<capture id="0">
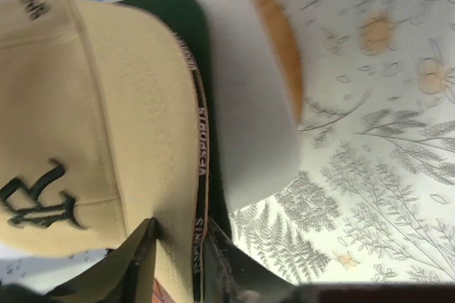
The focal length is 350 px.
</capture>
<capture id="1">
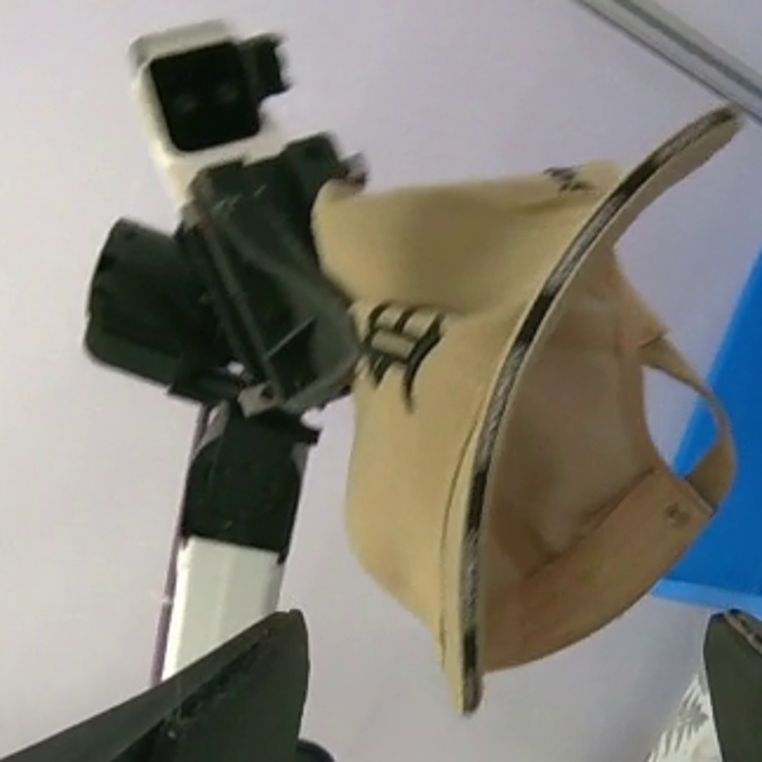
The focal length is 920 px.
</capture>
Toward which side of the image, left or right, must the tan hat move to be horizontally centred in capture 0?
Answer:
Right
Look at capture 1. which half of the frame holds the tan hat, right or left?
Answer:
Right
